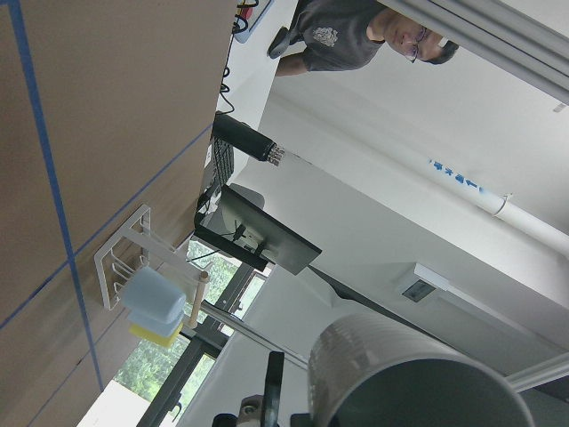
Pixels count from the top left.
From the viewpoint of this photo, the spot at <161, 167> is 73.2cm away.
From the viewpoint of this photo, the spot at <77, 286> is 67.3cm away.
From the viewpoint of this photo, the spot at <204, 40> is 62.4cm away.
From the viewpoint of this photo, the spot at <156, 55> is 52.8cm away.
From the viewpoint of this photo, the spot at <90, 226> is 60.6cm away.
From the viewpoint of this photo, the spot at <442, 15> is 52.9cm away.
